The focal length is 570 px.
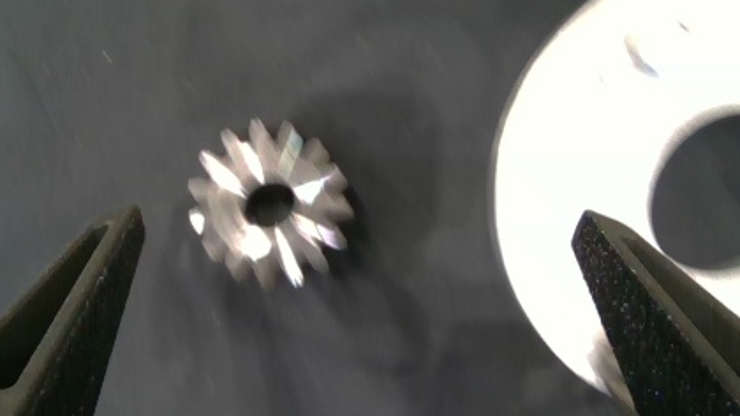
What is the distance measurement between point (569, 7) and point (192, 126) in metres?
0.119

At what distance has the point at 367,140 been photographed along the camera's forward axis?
180 mm

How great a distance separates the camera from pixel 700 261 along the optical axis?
7.56 inches

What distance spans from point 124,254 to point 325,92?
0.089 metres

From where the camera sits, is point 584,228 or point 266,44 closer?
point 584,228

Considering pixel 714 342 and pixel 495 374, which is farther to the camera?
pixel 495 374

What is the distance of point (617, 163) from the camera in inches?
7.17

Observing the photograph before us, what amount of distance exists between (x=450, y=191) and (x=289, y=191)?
2.14 inches

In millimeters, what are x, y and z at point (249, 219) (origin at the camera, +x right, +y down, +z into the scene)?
(-33, 3, 154)

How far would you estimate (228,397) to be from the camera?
0.186 meters

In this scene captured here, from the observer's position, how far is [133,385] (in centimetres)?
18.2

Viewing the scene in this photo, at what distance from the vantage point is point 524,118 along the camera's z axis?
177mm

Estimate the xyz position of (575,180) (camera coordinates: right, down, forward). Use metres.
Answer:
(0.062, -0.008, 0.181)

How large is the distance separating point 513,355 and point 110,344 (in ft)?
0.447

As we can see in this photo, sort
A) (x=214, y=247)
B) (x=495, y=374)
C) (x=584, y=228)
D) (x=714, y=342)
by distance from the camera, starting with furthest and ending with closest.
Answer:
(x=495, y=374) → (x=214, y=247) → (x=584, y=228) → (x=714, y=342)

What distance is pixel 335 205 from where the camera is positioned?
15.8 cm

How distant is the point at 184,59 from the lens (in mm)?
171

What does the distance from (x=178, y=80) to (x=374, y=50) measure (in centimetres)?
6.0

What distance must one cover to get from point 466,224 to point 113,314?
0.381ft

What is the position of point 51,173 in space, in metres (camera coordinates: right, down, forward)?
(-0.100, -0.011, 0.171)

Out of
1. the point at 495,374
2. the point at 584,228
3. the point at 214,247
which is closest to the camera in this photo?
the point at 584,228

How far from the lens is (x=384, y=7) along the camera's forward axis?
0.576 ft
